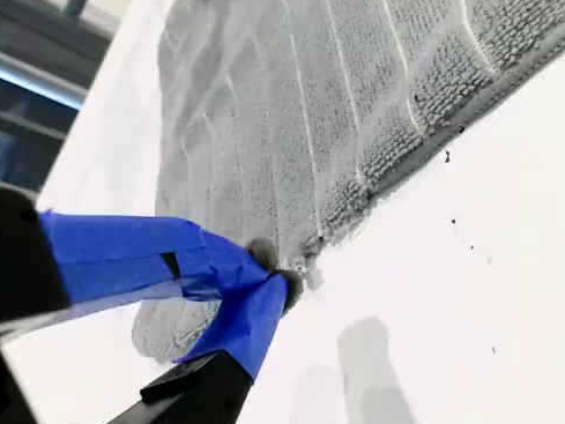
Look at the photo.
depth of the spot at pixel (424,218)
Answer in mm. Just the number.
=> 148
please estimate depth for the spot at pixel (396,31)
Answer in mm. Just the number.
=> 181
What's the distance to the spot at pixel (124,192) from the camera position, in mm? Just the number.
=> 428
